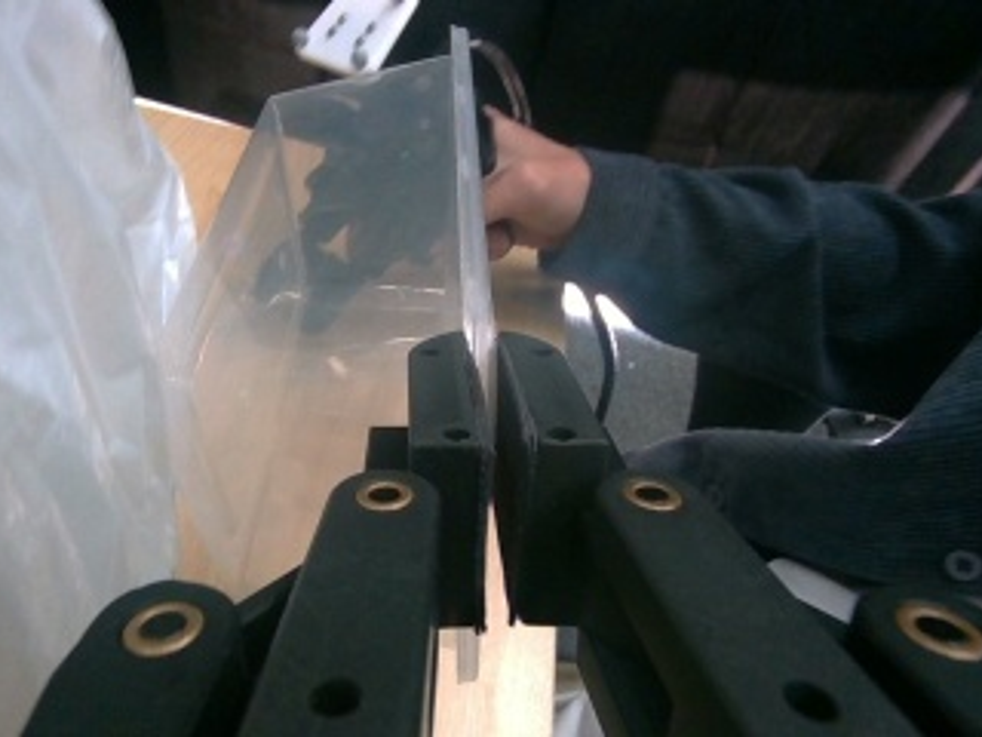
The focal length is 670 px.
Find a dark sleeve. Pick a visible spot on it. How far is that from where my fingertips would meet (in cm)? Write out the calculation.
Where the fingertips would meet: pixel (474, 413), depth ≈ 11.4 cm
Dark sleeve: pixel (799, 277), depth ≈ 36.8 cm
Forward = object depth - fingertip depth = 36.8 - 11.4 = 25.4 cm
Right of the fingertips ≈ 20.2 cm
Down from the fingertips ≈ -5.8 cm
Straight-line distance = sqrt(forward^2 + right^2 + down^2) = sqrt(25.4^2 + 20.2^2 + (-5.8)^2) = 33.0 cm
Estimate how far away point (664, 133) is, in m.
1.249
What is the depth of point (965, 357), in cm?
27.8
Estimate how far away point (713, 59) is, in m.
1.146
